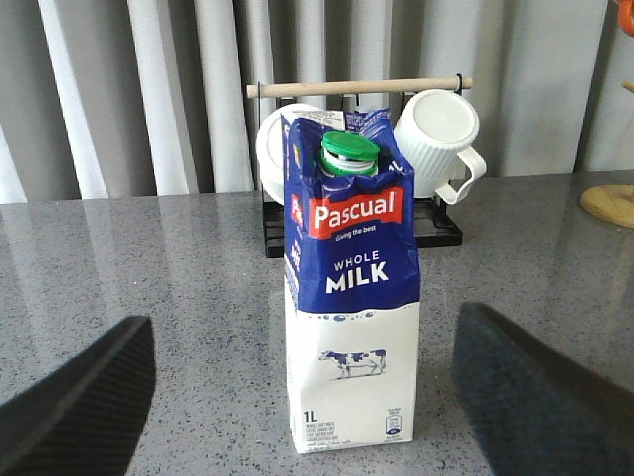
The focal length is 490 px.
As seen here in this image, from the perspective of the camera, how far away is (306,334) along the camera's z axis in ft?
0.874

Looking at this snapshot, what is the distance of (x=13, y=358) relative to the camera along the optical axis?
39.9cm

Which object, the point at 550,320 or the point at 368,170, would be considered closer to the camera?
the point at 368,170

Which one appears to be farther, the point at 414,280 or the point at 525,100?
the point at 525,100

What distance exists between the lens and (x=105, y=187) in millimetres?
693

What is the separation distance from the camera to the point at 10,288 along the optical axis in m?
0.494

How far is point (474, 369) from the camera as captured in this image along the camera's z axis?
107mm

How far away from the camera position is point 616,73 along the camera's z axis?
695 millimetres

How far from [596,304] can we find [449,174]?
18.1 cm

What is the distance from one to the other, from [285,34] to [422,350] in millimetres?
460

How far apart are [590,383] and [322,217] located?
164 millimetres

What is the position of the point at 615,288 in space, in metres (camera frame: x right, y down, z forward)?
(0.285, 0.048, 0.476)

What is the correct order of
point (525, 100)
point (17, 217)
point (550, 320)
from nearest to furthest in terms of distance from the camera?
point (550, 320), point (17, 217), point (525, 100)

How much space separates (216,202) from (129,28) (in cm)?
25.8

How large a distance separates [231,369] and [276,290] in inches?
4.47

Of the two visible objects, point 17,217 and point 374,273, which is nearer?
point 374,273

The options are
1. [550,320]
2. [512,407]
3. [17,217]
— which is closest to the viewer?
[512,407]

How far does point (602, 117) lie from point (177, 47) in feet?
2.027

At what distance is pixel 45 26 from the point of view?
1.981 ft

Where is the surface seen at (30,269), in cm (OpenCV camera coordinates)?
(-30.3, 3.3, 52.5)

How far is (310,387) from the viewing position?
0.284 meters

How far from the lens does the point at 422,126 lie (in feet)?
1.559

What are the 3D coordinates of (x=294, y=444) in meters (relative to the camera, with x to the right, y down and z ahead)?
(-0.015, 0.131, 0.319)
